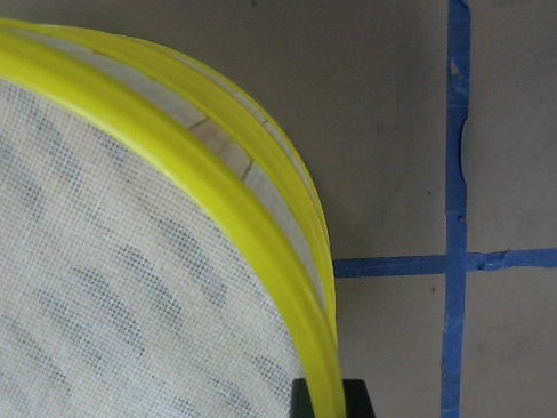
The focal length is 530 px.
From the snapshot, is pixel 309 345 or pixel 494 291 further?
pixel 494 291

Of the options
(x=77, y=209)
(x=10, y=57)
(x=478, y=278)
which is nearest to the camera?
(x=10, y=57)

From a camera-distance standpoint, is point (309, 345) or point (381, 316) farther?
point (381, 316)

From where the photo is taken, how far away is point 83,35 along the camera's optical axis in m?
0.153

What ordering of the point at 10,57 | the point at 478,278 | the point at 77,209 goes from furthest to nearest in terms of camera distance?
the point at 478,278 → the point at 77,209 → the point at 10,57

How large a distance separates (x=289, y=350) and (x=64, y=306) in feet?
0.238

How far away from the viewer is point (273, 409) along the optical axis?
0.162 m

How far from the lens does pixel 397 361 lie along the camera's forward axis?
10.85 inches

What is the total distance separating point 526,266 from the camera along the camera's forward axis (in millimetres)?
259

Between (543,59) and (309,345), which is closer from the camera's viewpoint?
(309,345)

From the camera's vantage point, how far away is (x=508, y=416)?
280 mm

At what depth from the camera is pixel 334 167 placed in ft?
0.829

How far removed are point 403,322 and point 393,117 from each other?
0.104m

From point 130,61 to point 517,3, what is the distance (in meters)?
0.174

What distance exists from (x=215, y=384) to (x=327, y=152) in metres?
0.125

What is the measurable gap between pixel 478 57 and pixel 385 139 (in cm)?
5.4

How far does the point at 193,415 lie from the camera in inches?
6.71

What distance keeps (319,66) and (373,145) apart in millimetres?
44

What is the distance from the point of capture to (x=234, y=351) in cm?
16.4

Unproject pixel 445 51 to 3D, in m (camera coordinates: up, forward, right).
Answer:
(0.070, 0.237, 0.075)

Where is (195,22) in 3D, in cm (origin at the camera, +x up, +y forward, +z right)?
(8.4, 24.0, -3.7)

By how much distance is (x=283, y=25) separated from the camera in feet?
0.783

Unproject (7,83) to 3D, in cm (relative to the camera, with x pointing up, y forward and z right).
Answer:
(3.4, 14.6, -7.3)
